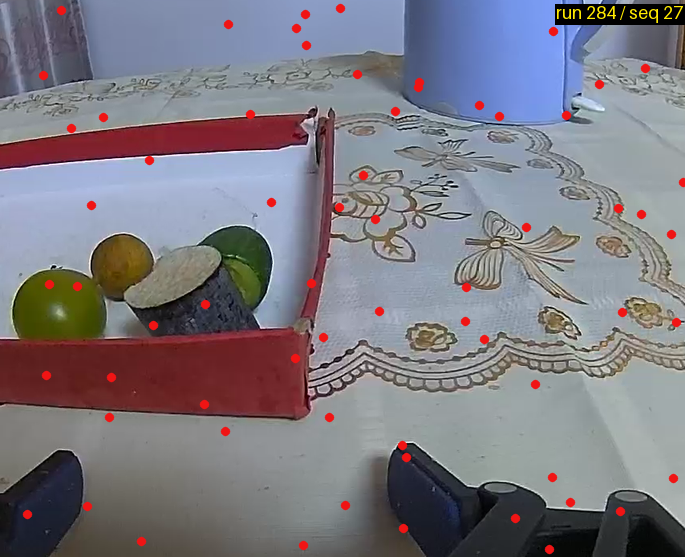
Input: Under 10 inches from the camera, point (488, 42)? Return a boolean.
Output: false
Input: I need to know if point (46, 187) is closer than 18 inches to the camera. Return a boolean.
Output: true
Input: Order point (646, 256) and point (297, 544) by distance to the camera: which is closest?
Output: point (297, 544)
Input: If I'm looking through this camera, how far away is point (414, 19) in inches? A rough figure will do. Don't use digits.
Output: eighteen inches
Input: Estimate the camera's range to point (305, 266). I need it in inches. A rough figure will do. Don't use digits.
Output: ten inches
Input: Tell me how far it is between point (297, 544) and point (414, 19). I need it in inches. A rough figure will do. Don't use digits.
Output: seventeen inches
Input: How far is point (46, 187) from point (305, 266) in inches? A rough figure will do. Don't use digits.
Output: seven inches
